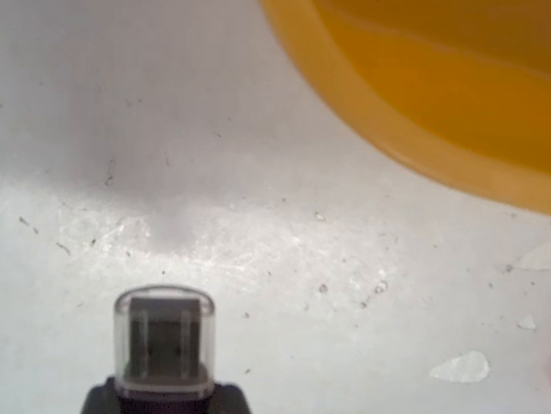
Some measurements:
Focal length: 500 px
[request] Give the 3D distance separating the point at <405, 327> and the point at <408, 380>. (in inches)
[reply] 0.7
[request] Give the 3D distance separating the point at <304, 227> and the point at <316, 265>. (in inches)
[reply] 0.5
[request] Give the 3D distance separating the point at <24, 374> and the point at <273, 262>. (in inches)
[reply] 3.3
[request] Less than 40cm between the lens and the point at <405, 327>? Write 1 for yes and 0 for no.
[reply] 1
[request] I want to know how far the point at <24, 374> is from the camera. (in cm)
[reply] 15.3
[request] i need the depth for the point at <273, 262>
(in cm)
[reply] 15.4
